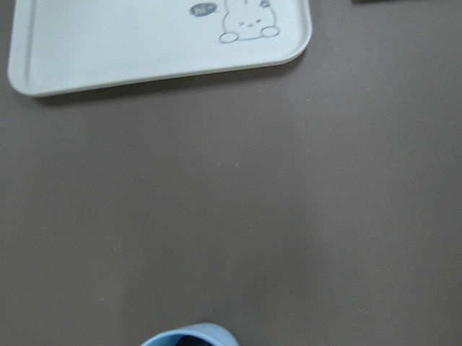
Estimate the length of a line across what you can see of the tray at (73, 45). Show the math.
Actual size ≈ 30.9 cm
Opposite edges: (11, 48), (304, 48)
Apparent size = 304 - 11 = 293 px
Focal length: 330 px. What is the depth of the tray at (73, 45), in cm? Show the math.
Depth = focal length * actual size / apparent size = 330 * 30.9 / 293 = 34.8 cm
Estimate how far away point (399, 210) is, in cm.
28.0
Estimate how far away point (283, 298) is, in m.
0.27
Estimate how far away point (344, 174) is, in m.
0.29
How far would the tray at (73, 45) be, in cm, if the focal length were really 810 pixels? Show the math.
Depth = focal length * actual size / apparent size = 810 * 30.9 / 293 = 85.4 cm
